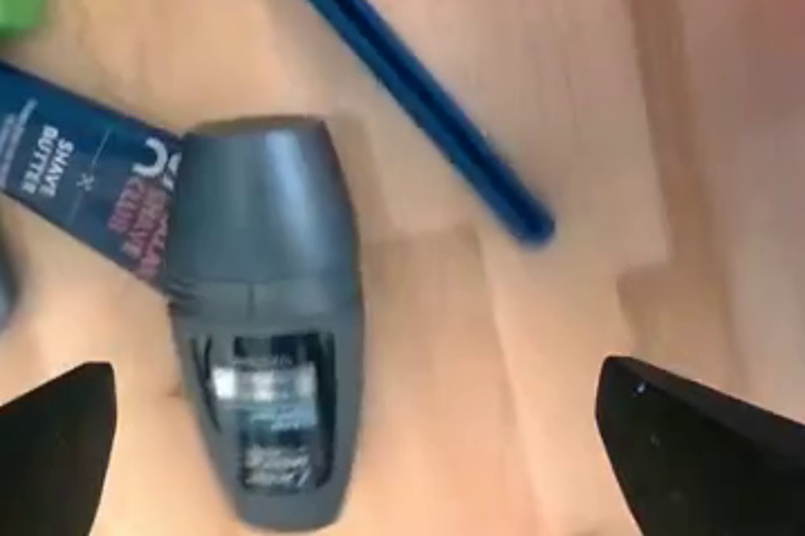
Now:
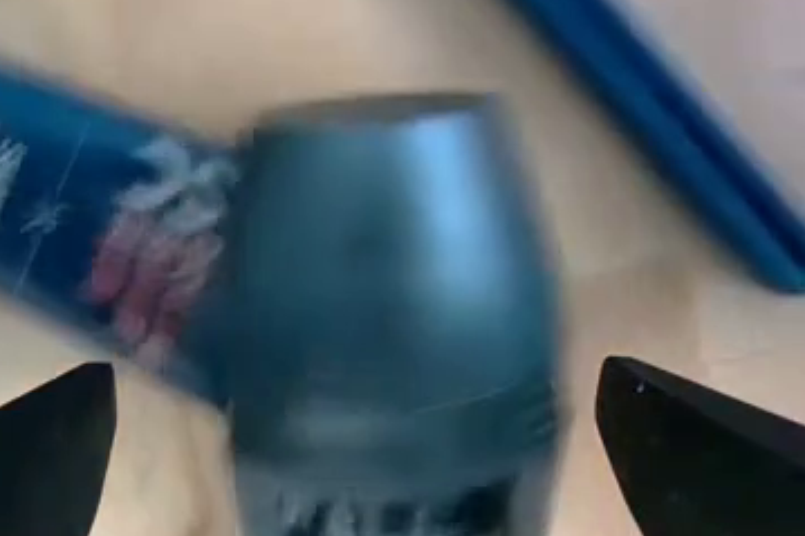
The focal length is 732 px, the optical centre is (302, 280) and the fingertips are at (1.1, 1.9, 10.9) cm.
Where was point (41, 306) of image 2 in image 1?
[82, 234]
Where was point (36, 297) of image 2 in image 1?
[80, 229]
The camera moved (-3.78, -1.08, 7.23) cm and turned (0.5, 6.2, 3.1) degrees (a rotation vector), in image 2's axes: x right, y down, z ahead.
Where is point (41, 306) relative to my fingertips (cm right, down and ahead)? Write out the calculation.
Match in image 1: (82, 234)
Lens distortion: small
With the camera's turn undone = (82, 234) rotated by (-0.5, -6.2, -3.1) degrees = (-10, 253)
Parallax in y = 253 − 306 = -53 px
Pixels from centre = 253 − 280 = -27 px
Depth = (focal length × move down − pixels from centre × move ahead) / parallax = (732 × (-1.08) − (-27) × 7.23) / (-53) = (-790.56 − (-195.21)) / (-53) = -595.35 / (-53) = 11.2 cm
Right of the camera = (x − centre x) × depth / focal length = (41 − 302) × 11.2 / 732 = -4.0 cm
Down from the camera = (y − centre y) × depth / focal length = (306 − 280) × 11.2 / 732 = 0.4 cm
From the fingertips = (right, down, depth) − fingertips = (-4.0, 0.4, 11.2) − (1.1, 1.9, 10.9) = (-5.1, -1.5, 0.3) cm
Between the fingers? no
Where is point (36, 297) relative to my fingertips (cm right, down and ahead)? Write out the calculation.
Match in image 1: (80, 229)
Lens distortion: small
With the camera's turn undone = (80, 229) rotated by (-0.5, -6.2, -3.1) degrees = (-12, 248)
Parallax in y = 248 − 297 = -49 px
Pixels from centre = 248 − 280 = -32 px
Depth = (focal length × move down − pixels from centre × move ahead) / parallax = (732 × (-1.08) − (-32) × 7.23) / (-49) = (-790.56 − (-231.36)) / (-49) = -559.2 / (-49) = 11.4 cm
Right of the camera = (x − centre x) × depth / focal length = (36 − 302) × 11.4 / 732 = -4.1 cm
Down from the camera = (y − centre y) × depth / focal length = (297 − 280) × 11.4 / 732 = 0.3 cm
From the fingertips = (right, down, depth) − fingertips = (-4.1, 0.3, 11.4) − (1.1, 1.9, 10.9) = (-5.2, -1.6, 0.5) cm
Between the fingers? no
